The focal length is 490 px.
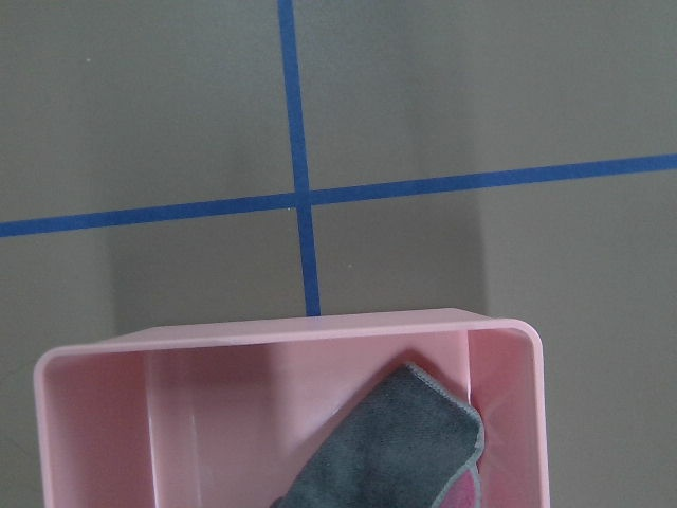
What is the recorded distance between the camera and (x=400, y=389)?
33.1cm

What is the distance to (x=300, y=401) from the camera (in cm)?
34.2

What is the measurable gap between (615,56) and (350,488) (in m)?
0.34

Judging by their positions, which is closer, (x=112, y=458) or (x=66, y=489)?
(x=66, y=489)

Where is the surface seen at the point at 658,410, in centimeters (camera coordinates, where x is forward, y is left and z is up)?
(33.9, -22.2, -11.0)

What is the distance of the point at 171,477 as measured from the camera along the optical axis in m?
0.34

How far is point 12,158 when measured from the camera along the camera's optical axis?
341 mm

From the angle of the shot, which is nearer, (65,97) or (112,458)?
(112,458)

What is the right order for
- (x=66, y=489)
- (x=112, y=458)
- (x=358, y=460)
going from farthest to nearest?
(x=358, y=460), (x=112, y=458), (x=66, y=489)

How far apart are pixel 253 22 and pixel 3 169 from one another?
0.20m

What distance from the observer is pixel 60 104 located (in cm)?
33.9

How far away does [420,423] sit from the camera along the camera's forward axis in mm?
329

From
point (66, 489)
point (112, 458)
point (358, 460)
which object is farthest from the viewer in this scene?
point (358, 460)

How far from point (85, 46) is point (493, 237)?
0.31 meters

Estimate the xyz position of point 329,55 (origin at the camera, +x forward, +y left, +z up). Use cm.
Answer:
(33.5, 0.7, 13.5)

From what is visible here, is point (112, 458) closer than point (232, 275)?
Yes

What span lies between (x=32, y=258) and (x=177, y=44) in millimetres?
180

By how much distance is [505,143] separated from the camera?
33.4 cm

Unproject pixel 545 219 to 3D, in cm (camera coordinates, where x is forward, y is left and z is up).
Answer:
(33.6, -14.1, 2.3)

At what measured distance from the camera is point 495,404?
0.30m

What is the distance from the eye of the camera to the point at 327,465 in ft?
1.07

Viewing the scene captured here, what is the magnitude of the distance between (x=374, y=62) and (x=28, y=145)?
24.8 centimetres

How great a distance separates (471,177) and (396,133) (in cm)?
5.9
